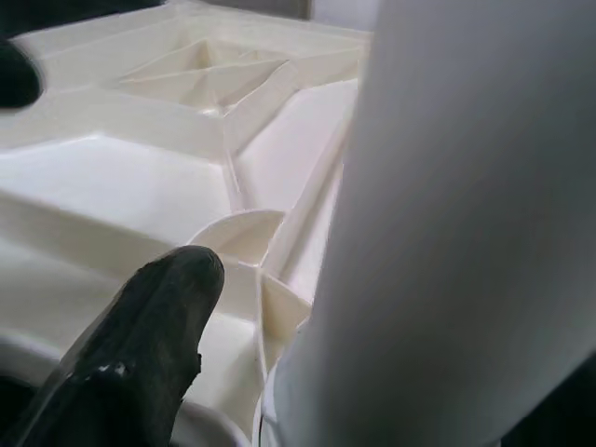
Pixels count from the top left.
Operator: When you look at this picture and think about how far things are from the camera, which would you say is nearer, the spot at (220, 290) or the spot at (280, 122)? Reply in plain English.
Robot: I'd say the spot at (220, 290).
Operator: Estimate the distance between the camera and the spot @ (447, 234). Use inches. Reply in plain English.
Robot: Around 1.7 inches.
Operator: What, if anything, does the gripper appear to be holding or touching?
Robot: A smooth white object, apparently
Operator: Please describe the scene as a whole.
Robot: A close-up view shows a cream-coloured, plastic-looking structure divided by raised walls into angular and curved compartments. A large, smooth, pale object fills much of the right side, and dark gripper parts appear at the left. Parts of the image are blurred.
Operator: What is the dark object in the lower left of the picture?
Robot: It appears to be a black, rounded-tipped finger of the gripper.
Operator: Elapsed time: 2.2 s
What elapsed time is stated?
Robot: The stated elapsed time is 2.2 s.
